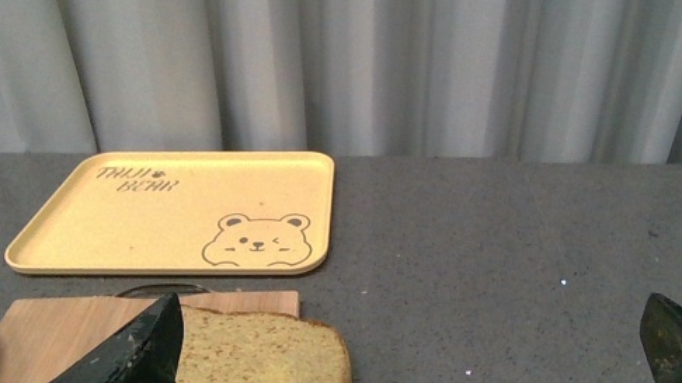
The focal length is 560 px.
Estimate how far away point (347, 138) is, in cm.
74.0
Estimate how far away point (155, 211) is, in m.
0.61
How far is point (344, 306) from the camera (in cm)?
48.2
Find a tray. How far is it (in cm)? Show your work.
Location: (134, 211)
Edge pixels: (38, 213), (330, 213)
Size in pixels = 330 - 38 = 292 px
Physical size: about 31.2 cm
Depth = focal length * physical size / size in pixels = 560 * 31.2 / 292 = 59.8 cm
